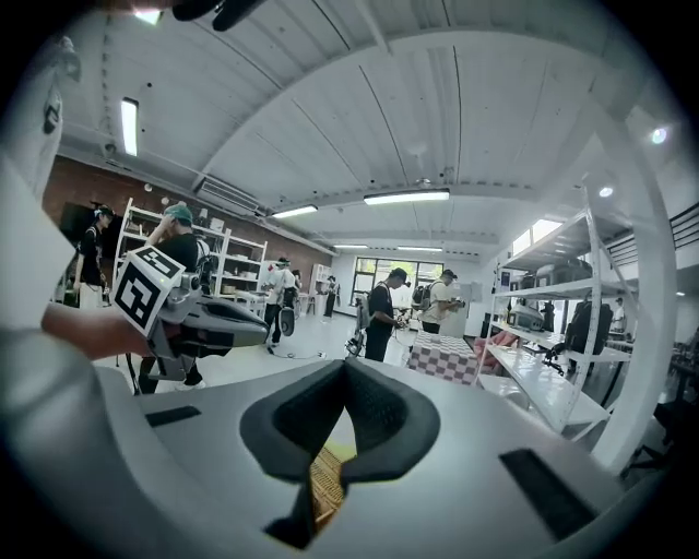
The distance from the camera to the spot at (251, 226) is 4.026 metres.
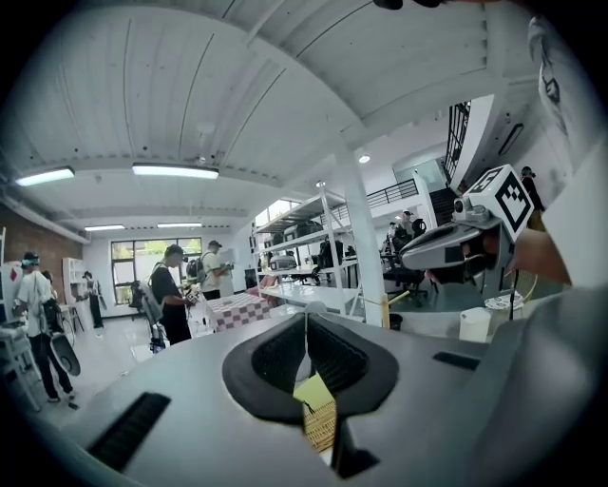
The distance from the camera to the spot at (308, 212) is 2.203 metres.
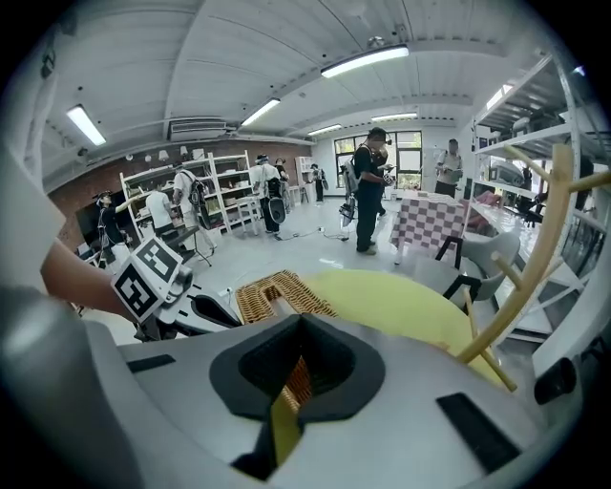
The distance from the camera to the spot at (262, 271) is 1.757 metres.
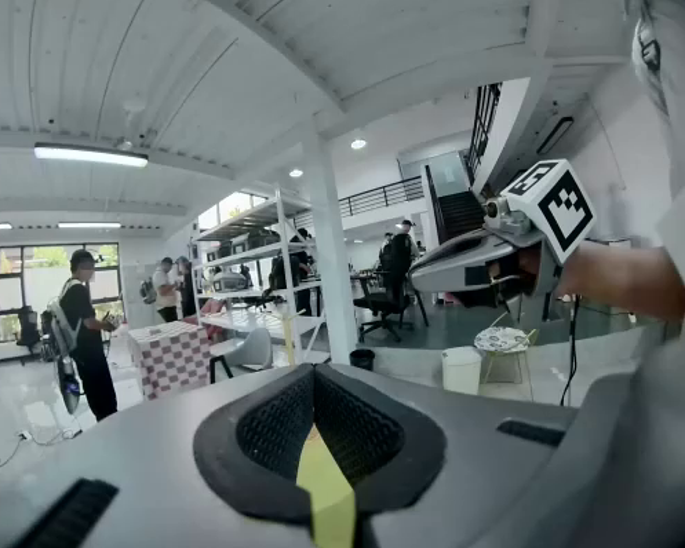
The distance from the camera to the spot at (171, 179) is 2.459 metres.
